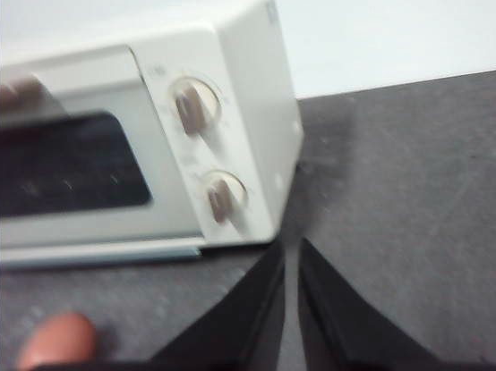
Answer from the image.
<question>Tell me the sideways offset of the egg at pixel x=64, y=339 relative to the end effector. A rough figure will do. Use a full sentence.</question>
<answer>The TCP must translate sideways to align with the egg at pixel x=64, y=339, by 16 centimeters to the left.</answer>
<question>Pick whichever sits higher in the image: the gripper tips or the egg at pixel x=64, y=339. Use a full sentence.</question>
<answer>The gripper tips are higher in the image.</answer>
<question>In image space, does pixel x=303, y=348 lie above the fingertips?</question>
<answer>Nope.</answer>
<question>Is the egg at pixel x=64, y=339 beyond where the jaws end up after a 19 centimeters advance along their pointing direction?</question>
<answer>Nope</answer>
